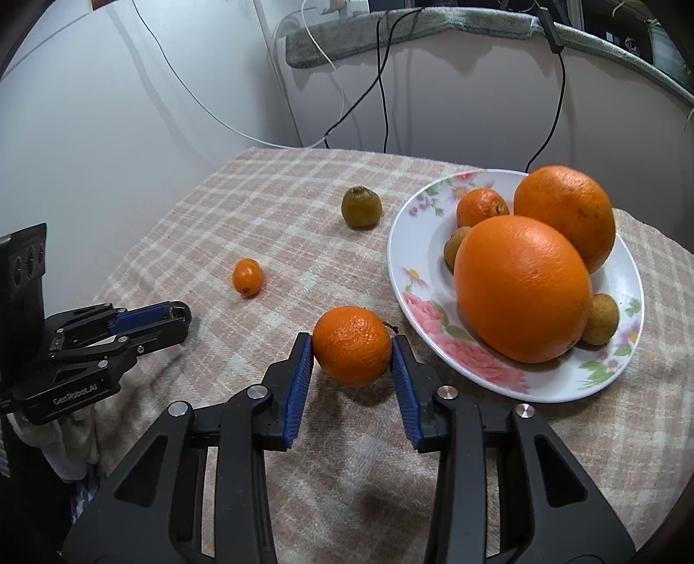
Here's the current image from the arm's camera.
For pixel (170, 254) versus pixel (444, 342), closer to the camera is pixel (444, 342).
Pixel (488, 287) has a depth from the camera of 0.100 m.
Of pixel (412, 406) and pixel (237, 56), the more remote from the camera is pixel (237, 56).
